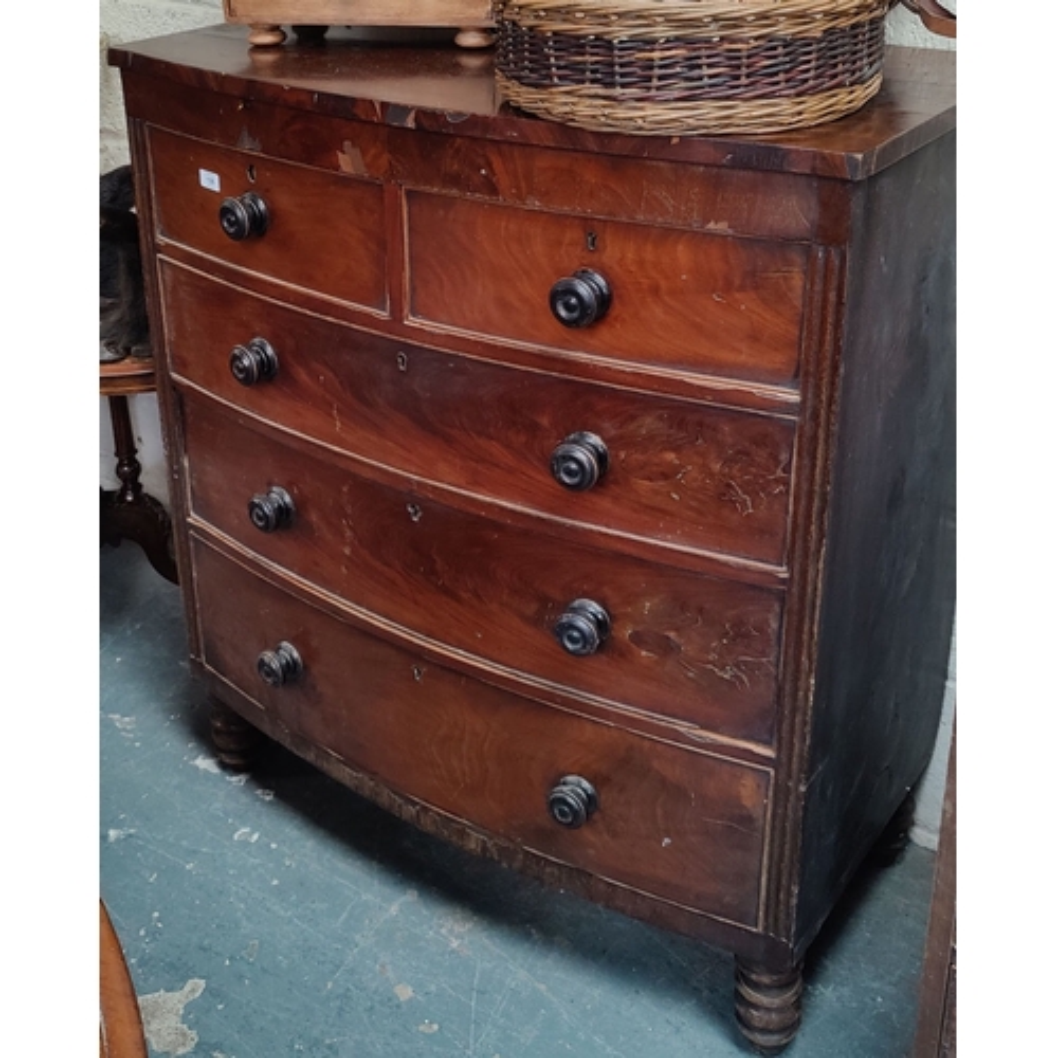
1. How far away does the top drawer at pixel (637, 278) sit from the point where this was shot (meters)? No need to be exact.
Depth: 2.31 meters.
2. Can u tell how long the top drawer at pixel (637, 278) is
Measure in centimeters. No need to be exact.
Best guess, 45 centimeters.
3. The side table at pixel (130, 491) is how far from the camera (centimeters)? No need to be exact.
The side table at pixel (130, 491) sits about 370 centimeters away.
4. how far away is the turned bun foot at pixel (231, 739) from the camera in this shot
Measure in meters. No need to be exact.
Looks like 3.27 meters.
